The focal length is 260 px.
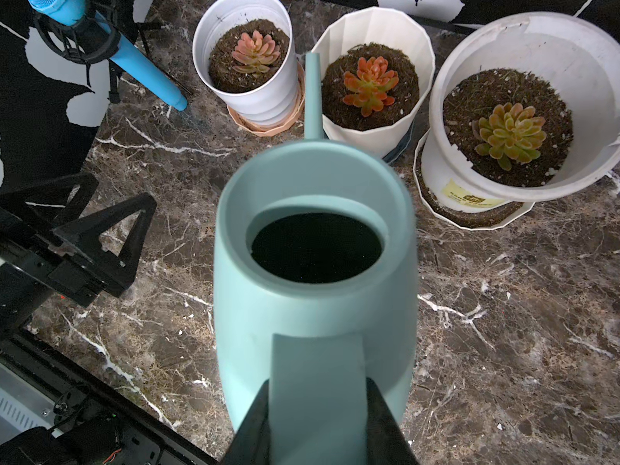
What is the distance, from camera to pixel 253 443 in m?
0.063

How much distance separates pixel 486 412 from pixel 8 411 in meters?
0.777

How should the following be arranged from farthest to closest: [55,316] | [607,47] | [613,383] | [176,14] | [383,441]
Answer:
1. [176,14]
2. [55,316]
3. [613,383]
4. [607,47]
5. [383,441]

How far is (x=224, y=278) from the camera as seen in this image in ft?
0.297

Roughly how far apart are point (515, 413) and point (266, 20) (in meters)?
0.585

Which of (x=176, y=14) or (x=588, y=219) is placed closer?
(x=588, y=219)

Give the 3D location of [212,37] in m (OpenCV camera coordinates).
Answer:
(-0.132, -0.246, 0.362)

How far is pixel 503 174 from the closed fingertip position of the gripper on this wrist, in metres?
0.299

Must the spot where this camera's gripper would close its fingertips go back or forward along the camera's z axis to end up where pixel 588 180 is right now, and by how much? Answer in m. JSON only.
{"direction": "forward", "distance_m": 0.125}

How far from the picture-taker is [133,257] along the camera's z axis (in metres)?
0.242

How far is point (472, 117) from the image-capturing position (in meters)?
0.289

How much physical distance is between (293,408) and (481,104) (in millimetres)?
343

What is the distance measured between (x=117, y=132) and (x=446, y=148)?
562 mm

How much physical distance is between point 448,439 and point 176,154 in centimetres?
58.7

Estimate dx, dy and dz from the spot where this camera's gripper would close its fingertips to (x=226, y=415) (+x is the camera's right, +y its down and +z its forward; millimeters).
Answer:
(-130, 209, 302)

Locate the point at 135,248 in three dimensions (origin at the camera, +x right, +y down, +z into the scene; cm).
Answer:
(-16.2, 1.4, 24.5)

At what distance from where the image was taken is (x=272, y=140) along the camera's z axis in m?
0.439

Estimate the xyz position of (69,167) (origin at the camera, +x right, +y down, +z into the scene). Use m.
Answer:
(-0.465, -0.116, 0.514)

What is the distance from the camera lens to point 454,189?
0.302 meters

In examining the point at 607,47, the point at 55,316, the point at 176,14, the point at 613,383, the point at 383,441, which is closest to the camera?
the point at 383,441

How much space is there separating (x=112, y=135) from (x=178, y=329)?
0.362 meters

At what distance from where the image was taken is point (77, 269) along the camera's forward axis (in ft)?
0.701

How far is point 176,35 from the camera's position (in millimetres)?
505

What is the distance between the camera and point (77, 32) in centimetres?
30.9

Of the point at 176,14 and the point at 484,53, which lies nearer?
the point at 484,53

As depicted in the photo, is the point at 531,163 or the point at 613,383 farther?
the point at 613,383

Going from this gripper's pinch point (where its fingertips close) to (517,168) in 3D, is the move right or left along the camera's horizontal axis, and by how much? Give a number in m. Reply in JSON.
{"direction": "right", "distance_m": 0.221}
